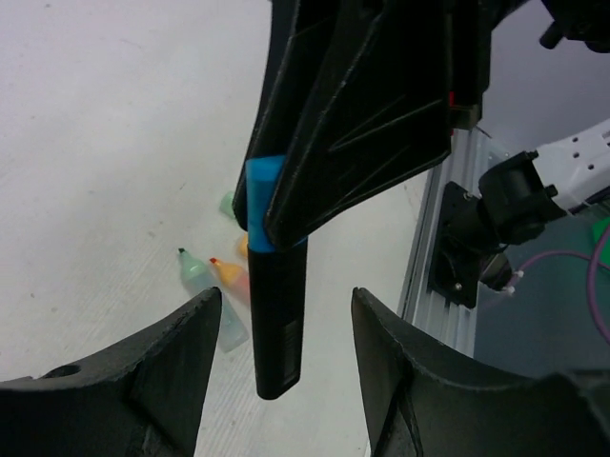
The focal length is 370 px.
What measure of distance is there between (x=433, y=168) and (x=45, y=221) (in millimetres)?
516

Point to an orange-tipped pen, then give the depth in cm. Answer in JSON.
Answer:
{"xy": [229, 276], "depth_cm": 34.4}

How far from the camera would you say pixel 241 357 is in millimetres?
327

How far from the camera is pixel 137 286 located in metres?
0.315

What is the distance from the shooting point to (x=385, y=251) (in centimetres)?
46.2

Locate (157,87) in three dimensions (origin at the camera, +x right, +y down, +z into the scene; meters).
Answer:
(-0.175, -0.165, 0.421)

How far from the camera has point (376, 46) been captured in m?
0.117

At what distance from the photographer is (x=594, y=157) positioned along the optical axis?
356mm

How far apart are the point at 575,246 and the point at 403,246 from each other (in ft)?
1.313

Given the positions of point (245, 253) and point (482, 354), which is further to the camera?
point (482, 354)

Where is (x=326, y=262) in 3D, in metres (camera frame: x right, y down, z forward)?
(0.017, 0.034, 0.414)

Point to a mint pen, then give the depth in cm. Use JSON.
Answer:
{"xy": [199, 274], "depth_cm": 33.0}

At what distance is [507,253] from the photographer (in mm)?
567

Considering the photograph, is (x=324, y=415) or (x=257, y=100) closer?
(x=324, y=415)

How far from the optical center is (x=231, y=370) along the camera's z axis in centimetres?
31.8

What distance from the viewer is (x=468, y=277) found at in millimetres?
484

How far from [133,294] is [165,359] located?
0.832ft

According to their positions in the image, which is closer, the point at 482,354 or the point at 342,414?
the point at 342,414

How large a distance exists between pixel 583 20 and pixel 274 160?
0.175 m
